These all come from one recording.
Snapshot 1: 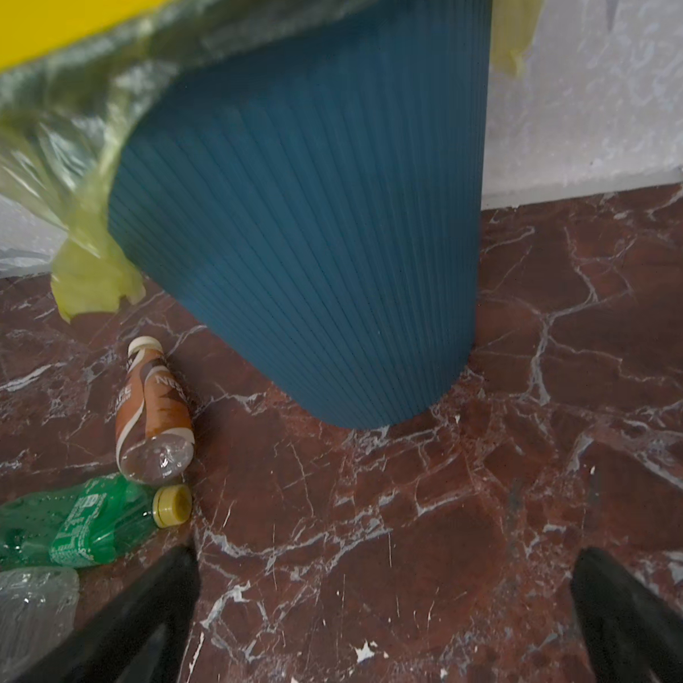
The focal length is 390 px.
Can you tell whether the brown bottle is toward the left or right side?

left

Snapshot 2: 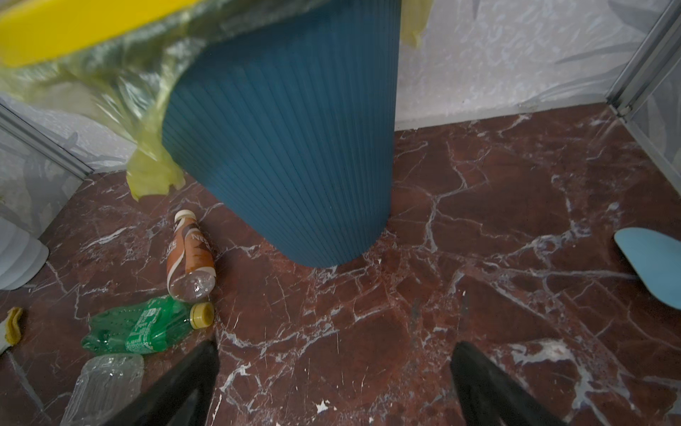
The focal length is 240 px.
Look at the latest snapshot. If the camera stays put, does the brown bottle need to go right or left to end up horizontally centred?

right

